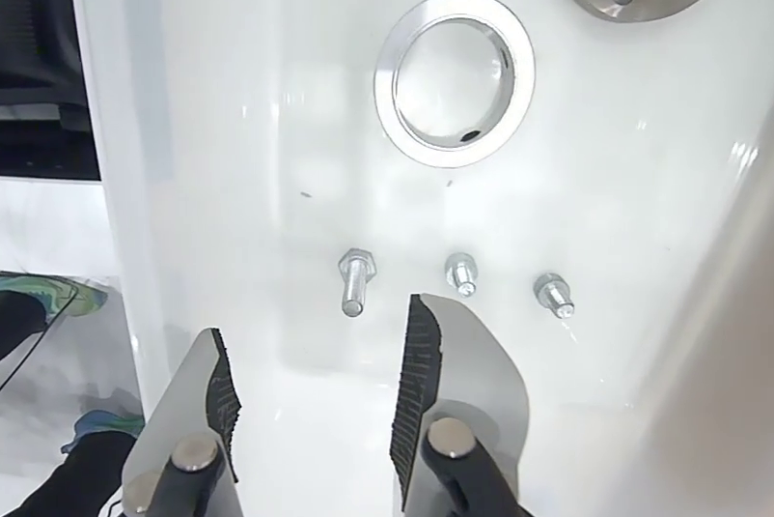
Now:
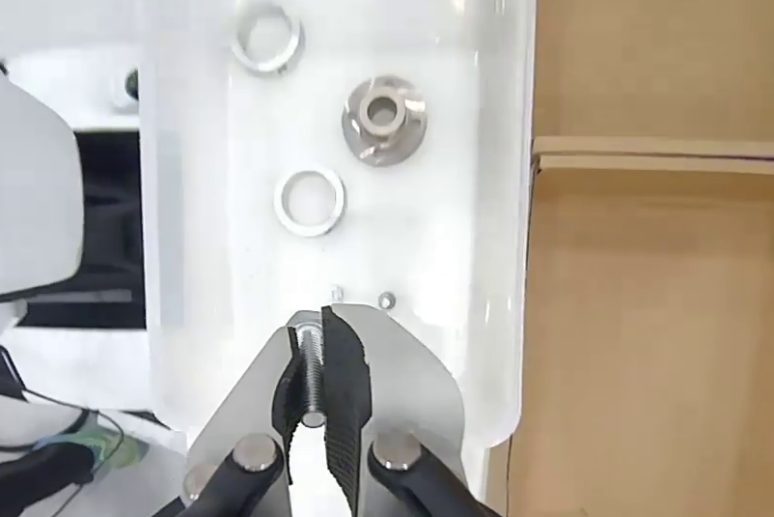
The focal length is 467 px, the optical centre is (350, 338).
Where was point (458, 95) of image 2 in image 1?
out of view
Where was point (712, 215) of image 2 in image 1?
out of view
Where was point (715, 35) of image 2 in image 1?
out of view
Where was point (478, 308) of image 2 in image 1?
[695, 311]
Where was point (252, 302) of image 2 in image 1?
[312, 260]
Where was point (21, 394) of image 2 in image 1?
out of view
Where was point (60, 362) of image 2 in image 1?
out of view
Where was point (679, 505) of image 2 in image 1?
out of view
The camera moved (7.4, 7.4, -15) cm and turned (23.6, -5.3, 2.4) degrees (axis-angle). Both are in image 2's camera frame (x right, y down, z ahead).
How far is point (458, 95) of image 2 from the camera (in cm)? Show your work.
Same point in image 1: out of view, so can't triangulate
Depth by eye ≈ 29.6 cm
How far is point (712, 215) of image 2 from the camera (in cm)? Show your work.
Same point in image 1: out of view, so can't triangulate
Depth by eye ≈ 28.1 cm
